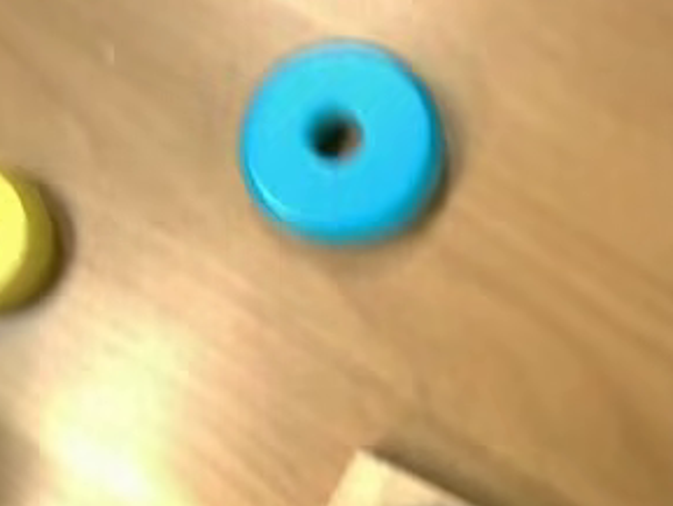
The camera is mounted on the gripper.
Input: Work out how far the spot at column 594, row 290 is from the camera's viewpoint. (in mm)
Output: Roughly 280 mm.
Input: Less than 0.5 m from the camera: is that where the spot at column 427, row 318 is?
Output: yes
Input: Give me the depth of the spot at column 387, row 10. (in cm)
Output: 30.2 cm from the camera.
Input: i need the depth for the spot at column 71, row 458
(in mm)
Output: I'd estimate 289 mm.
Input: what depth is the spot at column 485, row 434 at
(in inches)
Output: It's 10.9 in away.
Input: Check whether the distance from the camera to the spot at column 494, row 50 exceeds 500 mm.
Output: no
